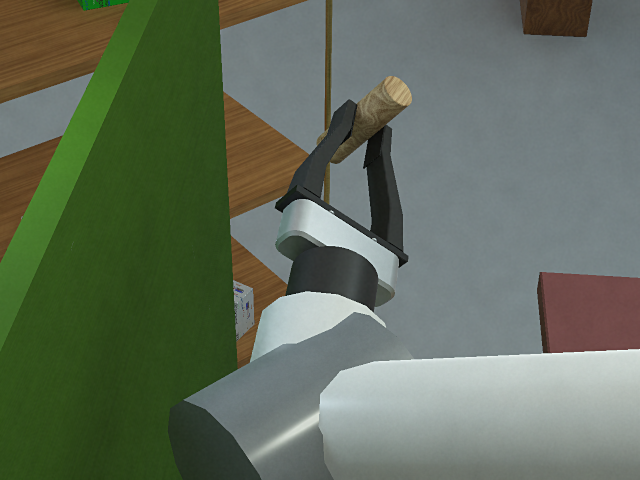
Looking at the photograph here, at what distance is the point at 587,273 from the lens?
2361 mm

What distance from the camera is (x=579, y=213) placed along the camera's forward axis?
8.287ft

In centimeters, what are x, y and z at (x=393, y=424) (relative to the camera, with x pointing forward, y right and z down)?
(54.2, 3.5, 8.8)

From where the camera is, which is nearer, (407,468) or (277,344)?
(407,468)

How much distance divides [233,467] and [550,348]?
62.5cm

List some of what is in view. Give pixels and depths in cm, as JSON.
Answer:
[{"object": "cylinder", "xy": [373, 114], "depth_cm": 76.3}]

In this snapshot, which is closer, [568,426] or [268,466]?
[568,426]

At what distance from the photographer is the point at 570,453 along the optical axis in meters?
0.49

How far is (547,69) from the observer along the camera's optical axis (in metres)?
3.04

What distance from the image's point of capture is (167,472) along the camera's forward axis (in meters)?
0.96

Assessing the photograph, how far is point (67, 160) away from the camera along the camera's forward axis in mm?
651

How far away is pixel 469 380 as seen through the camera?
535mm

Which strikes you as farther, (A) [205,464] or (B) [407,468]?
(A) [205,464]

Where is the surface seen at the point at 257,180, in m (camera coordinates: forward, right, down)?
(1.594, -0.087, -0.083)

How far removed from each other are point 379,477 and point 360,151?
86.39 inches

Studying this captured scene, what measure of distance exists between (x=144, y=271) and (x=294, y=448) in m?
0.30

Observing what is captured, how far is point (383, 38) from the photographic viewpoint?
10.390ft

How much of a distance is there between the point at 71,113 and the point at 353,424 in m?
2.41
